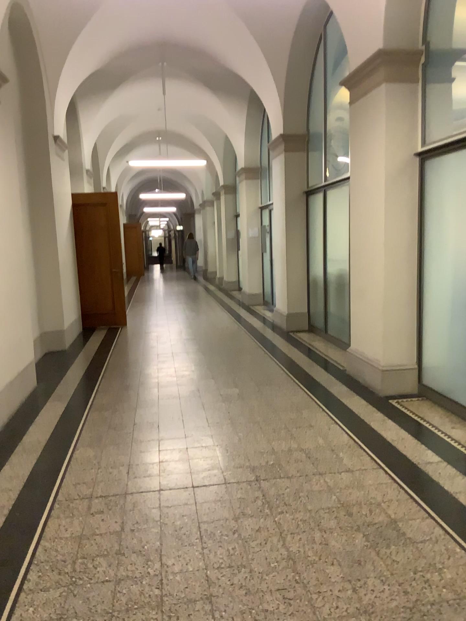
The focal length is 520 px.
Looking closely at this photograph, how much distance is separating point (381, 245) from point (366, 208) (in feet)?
1.44

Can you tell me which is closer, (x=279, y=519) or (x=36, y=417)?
(x=279, y=519)

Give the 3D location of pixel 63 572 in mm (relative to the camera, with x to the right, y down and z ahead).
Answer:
(-779, 1204, 2357)

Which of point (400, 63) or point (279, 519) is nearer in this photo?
point (279, 519)

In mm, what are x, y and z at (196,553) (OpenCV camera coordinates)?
(-178, 1163, 2457)

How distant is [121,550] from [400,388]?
3067mm

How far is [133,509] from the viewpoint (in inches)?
113

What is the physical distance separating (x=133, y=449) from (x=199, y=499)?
2.99ft

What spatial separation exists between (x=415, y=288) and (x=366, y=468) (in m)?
2.16

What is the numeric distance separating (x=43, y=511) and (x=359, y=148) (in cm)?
410

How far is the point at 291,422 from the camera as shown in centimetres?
413

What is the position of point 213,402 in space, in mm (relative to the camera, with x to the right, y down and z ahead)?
(-183, 845, 4645)

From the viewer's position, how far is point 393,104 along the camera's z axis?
453 centimetres

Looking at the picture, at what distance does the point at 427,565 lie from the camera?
231 centimetres

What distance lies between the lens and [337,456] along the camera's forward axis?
11.4 feet

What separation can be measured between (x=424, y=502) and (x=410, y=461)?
53 cm

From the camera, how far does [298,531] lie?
103 inches

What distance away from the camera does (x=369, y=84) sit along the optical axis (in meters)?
4.72

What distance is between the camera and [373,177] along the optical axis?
15.6 feet

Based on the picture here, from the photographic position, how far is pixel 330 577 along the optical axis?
225 cm
